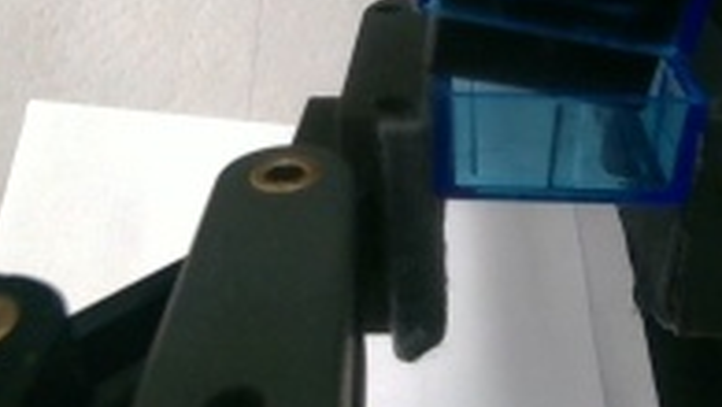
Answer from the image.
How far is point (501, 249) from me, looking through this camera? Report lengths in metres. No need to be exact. Point (501, 249) sits about 0.22 metres away.
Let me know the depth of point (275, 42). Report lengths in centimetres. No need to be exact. It's roughly 24 centimetres from the lens.
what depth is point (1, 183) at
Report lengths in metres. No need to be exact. It's about 0.21 metres away.
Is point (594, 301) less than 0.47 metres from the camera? Yes.
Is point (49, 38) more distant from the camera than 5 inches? Yes.
